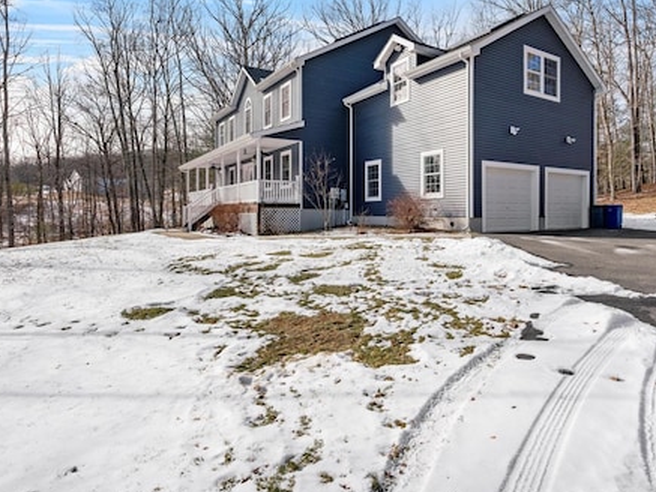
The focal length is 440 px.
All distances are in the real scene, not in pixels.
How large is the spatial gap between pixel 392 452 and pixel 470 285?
11.9 ft

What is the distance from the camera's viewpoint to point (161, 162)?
98.0 feet

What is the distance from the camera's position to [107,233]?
29.0 meters

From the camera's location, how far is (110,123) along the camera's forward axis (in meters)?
28.7

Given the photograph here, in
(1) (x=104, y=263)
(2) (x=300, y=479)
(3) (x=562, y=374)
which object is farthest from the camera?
(1) (x=104, y=263)

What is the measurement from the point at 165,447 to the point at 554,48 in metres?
15.7

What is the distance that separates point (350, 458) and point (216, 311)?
10.4 feet

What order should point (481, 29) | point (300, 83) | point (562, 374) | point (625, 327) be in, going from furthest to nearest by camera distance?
1. point (481, 29)
2. point (300, 83)
3. point (625, 327)
4. point (562, 374)

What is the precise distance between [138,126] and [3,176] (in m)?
7.45

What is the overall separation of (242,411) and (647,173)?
43195mm

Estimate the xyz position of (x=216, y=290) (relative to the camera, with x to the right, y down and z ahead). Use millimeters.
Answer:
(-1443, 574, 6146)

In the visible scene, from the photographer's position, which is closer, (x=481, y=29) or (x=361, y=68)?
(x=361, y=68)

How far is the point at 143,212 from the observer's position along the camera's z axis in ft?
97.2

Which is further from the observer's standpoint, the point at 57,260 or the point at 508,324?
the point at 57,260

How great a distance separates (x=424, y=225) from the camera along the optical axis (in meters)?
13.0

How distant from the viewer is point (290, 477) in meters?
2.25

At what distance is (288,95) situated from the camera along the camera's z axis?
57.8ft

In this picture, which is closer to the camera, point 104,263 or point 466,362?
point 466,362

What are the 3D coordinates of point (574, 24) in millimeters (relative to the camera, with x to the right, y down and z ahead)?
(14638, -13190, 23528)

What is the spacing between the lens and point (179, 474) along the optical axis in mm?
2357

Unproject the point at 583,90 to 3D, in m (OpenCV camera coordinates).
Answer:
(9.06, -5.52, 14.13)

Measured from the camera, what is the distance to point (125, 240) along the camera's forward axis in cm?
1450

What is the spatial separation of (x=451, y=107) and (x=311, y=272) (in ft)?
26.9
